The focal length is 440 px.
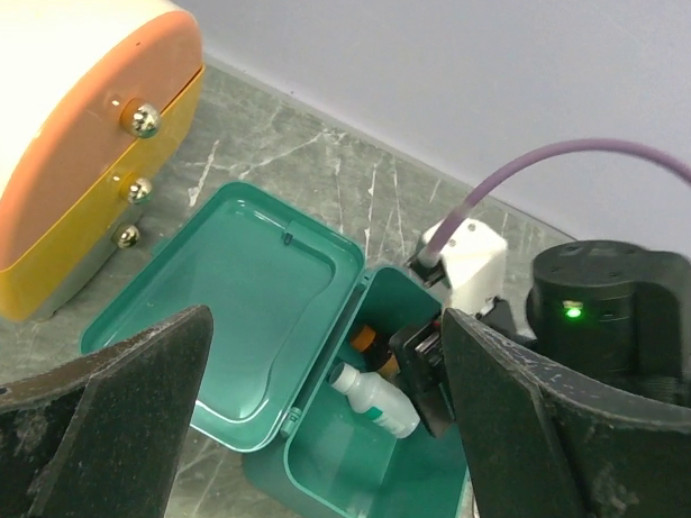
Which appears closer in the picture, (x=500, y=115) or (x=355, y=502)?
(x=355, y=502)

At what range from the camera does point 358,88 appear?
639 mm

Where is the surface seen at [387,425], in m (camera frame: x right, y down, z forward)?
(0.043, 0.173, 0.455)

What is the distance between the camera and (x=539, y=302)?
0.23 metres

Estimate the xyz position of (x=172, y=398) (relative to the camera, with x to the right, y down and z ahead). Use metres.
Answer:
(-0.047, 0.038, 0.118)

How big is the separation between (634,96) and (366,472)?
0.59 meters

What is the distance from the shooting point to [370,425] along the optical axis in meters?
0.48

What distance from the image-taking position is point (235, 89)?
594 millimetres

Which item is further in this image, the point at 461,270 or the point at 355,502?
the point at 355,502

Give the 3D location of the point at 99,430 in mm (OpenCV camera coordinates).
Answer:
(-47, 33, 83)

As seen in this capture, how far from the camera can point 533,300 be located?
0.24 metres

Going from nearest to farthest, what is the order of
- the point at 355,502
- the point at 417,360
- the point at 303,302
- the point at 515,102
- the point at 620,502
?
1. the point at 620,502
2. the point at 417,360
3. the point at 303,302
4. the point at 355,502
5. the point at 515,102

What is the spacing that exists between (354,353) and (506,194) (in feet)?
1.52

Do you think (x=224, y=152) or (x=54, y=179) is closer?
(x=54, y=179)

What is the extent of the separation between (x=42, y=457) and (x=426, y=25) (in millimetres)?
596

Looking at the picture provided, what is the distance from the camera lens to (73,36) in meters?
0.21

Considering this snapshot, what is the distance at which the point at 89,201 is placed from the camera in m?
0.27

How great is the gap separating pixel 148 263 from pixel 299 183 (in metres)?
0.26

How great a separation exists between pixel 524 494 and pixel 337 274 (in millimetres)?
333

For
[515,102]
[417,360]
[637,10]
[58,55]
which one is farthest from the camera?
[515,102]

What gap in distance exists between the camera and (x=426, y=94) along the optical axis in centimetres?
63.5

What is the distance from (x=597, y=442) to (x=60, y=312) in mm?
429

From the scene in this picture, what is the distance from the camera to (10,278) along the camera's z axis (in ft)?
0.77
